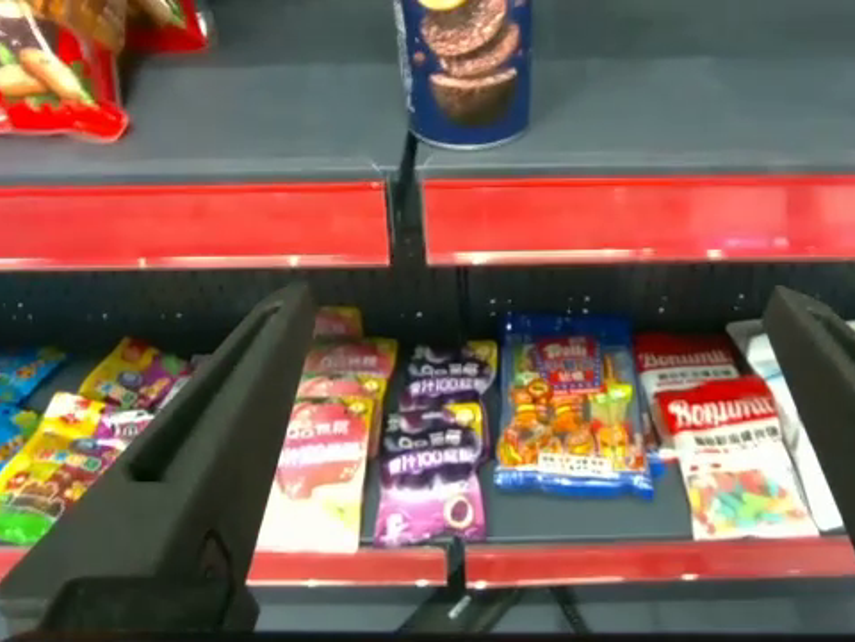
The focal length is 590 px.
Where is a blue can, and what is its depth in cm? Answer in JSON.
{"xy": [462, 36], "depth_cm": 25.8}
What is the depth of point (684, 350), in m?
0.723
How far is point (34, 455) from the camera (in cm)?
64.2
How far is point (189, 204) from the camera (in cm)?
28.2
